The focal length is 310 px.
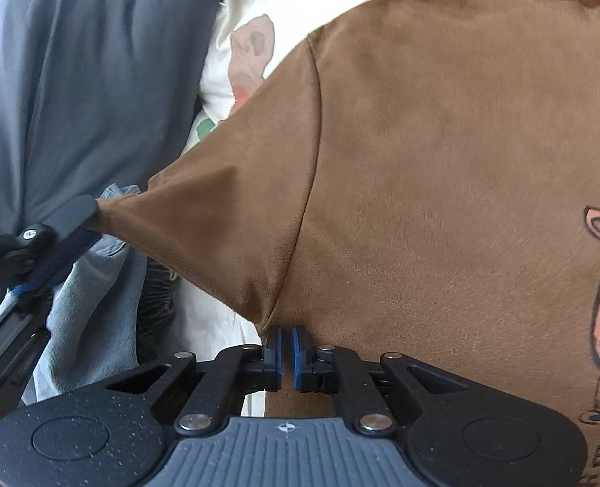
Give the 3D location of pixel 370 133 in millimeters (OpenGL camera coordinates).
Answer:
(42, 66, -174)

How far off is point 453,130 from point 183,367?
0.165 m

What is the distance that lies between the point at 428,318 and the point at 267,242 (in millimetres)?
97

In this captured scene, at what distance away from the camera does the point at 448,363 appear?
11.8 cm

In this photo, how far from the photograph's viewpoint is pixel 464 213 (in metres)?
0.133

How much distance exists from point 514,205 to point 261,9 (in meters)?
0.326

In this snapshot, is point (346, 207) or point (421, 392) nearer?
point (421, 392)

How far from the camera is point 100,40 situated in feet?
0.833

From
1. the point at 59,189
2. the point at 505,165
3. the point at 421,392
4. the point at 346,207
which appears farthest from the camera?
the point at 59,189

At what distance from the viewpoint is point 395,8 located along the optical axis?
17.8 cm

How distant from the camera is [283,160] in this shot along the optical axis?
205 mm

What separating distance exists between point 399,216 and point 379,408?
111 millimetres

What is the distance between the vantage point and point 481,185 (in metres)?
0.131

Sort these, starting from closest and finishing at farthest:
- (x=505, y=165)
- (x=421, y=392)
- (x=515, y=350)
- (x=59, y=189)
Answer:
(x=421, y=392), (x=515, y=350), (x=505, y=165), (x=59, y=189)

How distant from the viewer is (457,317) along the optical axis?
0.122 metres

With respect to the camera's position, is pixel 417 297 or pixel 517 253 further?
pixel 417 297

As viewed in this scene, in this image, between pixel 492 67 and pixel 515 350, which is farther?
pixel 492 67

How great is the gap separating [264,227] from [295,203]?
0.083 feet

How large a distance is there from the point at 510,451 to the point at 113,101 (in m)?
0.407

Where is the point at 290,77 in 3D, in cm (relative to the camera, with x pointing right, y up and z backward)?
(-0.7, 13.1, -21.9)

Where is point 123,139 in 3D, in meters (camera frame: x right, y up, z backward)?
(-0.205, 0.125, -0.305)

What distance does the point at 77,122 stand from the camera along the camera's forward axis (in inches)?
10.72

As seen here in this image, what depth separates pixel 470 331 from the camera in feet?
0.382
